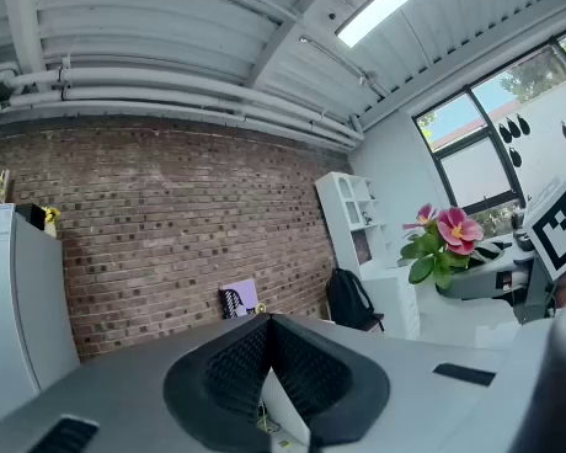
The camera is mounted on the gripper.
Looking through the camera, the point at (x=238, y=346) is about 3.0 in away.
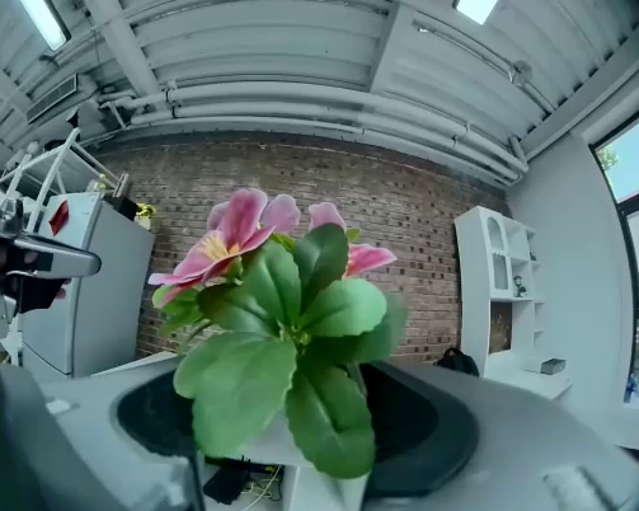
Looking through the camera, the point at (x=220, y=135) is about 53.1 in away.
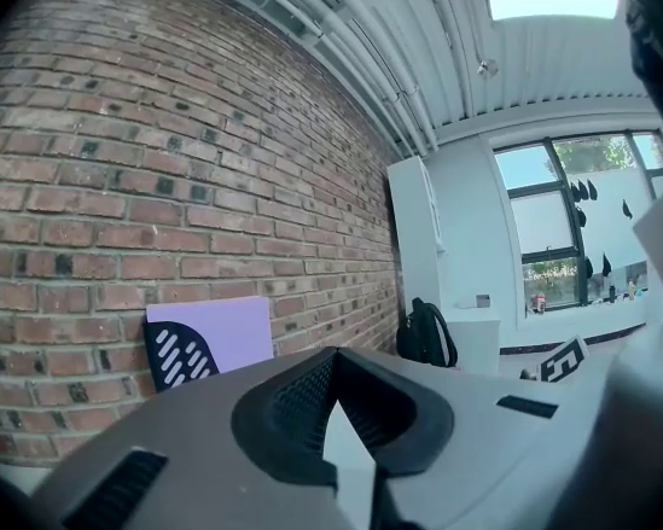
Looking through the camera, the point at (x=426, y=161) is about 82.0 in away.
